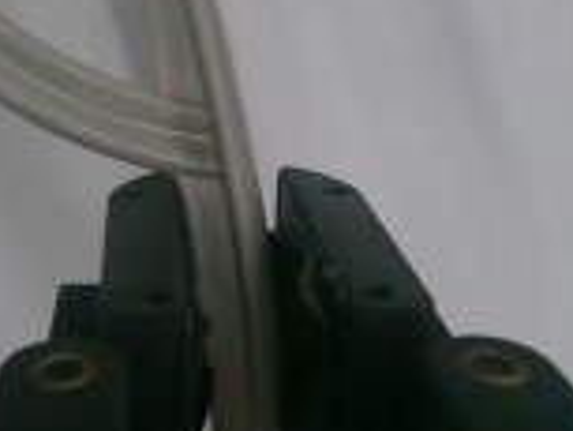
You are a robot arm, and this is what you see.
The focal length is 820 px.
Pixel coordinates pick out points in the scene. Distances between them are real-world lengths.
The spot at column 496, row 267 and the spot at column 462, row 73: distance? 5.3 centimeters
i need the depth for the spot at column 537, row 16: 24.7 centimeters
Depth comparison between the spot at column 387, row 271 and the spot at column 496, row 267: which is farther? the spot at column 496, row 267
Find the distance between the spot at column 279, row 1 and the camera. 20.4 centimeters
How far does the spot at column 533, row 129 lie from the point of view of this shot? 23.8 centimeters
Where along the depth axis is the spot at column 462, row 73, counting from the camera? 22.9 centimeters
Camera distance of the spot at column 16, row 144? 16.5 centimeters
